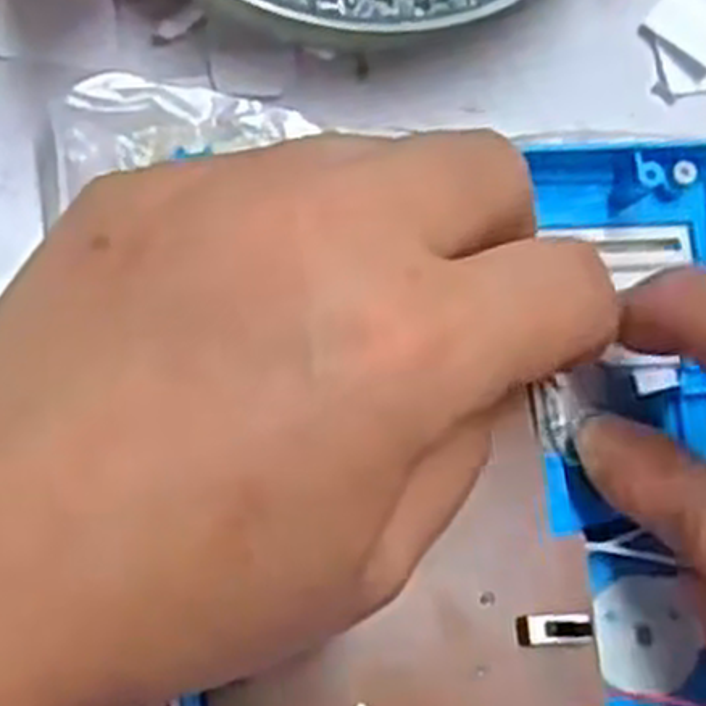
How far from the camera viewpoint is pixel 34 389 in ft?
0.640

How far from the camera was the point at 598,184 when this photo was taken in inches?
10.98

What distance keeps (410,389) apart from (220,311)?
3.0 cm

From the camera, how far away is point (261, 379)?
0.187 meters

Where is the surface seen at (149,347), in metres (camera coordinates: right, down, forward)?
(-0.031, -0.001, 0.192)

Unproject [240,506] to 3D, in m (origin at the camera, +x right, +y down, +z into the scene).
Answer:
(-0.016, 0.022, 0.186)

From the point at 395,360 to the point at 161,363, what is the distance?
3.5cm

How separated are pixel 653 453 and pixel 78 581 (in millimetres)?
117

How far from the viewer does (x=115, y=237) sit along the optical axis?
20.2 centimetres

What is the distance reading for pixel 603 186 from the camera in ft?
0.915

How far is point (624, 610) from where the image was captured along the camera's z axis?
10.43 inches

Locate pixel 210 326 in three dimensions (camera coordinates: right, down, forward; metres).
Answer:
(-0.022, -0.004, 0.191)

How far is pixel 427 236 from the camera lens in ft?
0.675

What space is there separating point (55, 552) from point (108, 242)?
1.97 inches

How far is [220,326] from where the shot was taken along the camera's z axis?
191 mm

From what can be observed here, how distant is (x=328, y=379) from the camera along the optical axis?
0.613ft
